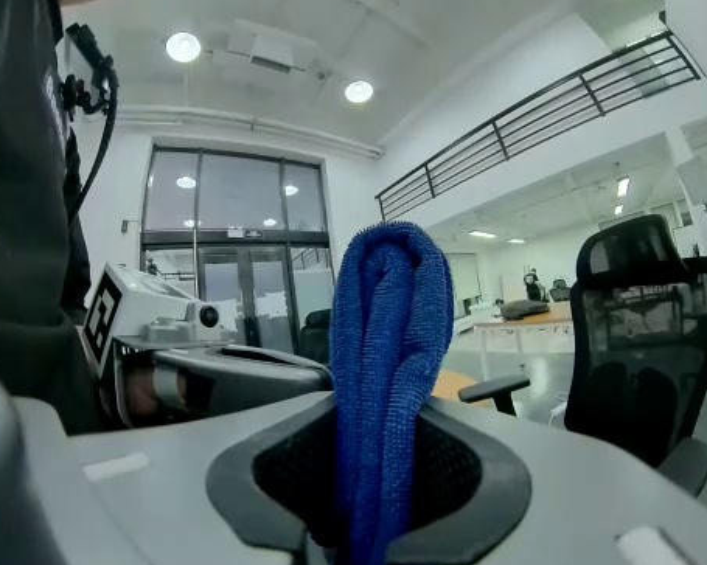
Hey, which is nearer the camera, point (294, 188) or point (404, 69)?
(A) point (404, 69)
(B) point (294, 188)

A

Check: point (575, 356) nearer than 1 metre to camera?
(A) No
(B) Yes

B

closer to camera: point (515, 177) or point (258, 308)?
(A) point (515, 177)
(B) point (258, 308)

A

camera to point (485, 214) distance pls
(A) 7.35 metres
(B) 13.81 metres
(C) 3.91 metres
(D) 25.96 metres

C

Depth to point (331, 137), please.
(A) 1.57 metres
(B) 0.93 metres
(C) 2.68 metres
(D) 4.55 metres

D

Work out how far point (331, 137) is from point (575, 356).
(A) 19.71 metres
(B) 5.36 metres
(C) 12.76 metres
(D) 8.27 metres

B

